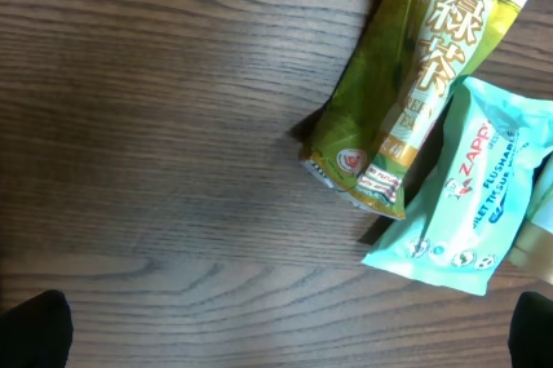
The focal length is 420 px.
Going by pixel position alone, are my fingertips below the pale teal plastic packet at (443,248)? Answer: Yes.
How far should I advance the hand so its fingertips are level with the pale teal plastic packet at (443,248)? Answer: 12 cm in the pointing direction.
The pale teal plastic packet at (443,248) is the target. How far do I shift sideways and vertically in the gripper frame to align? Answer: Move the gripper 9 cm to the right and 7 cm down.
